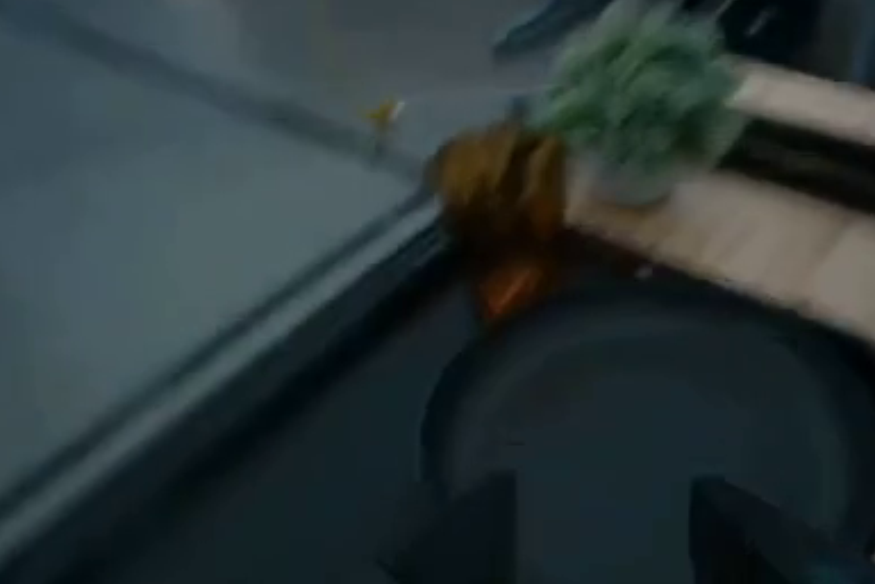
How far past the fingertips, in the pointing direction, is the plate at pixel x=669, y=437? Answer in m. approximately 0.313m
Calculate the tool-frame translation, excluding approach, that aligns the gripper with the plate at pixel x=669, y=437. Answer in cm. 6.1cm right, then 12.4cm down
